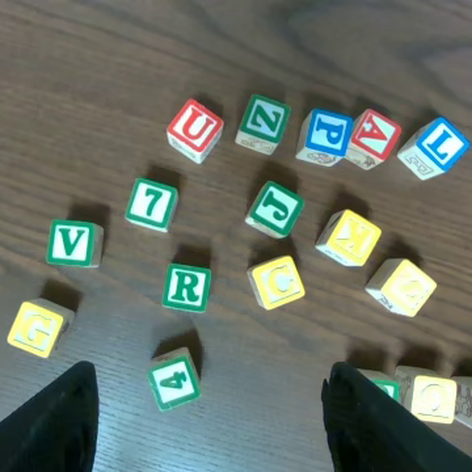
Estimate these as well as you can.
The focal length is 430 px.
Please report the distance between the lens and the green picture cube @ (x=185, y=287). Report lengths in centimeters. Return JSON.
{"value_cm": 29.0}
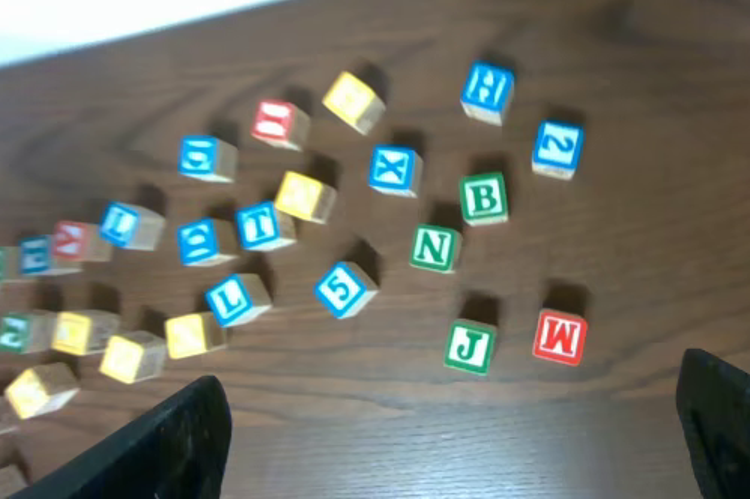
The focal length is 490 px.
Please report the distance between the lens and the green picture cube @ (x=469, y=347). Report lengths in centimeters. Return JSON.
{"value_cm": 32.7}
